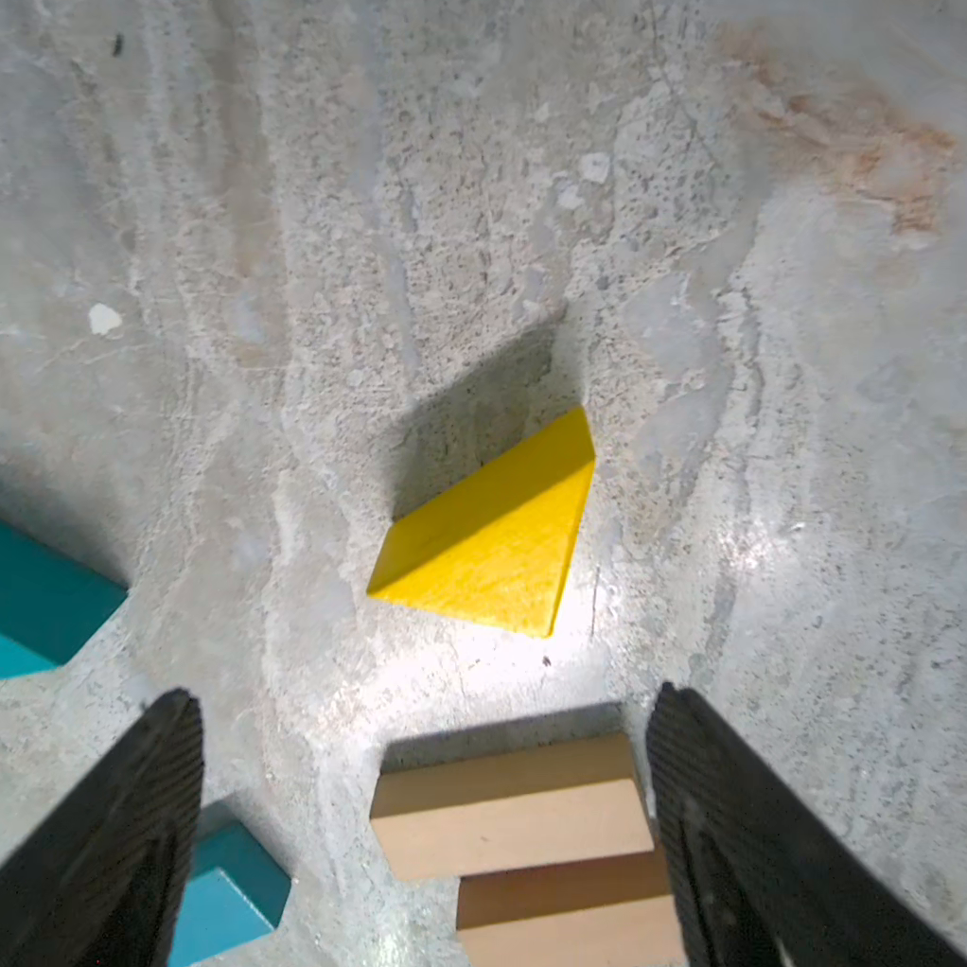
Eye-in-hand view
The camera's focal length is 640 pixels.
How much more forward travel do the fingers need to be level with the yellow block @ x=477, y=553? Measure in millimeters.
Around 42 millimetres

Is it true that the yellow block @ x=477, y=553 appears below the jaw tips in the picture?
No

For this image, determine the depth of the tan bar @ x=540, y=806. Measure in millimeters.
Around 175 millimetres

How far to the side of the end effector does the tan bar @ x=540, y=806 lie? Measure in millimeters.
32 millimetres right

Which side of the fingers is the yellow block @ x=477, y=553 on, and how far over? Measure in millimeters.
11 millimetres right

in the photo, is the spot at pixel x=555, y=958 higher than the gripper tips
No

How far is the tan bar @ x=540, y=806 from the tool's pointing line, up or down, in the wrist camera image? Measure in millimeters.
84 millimetres down

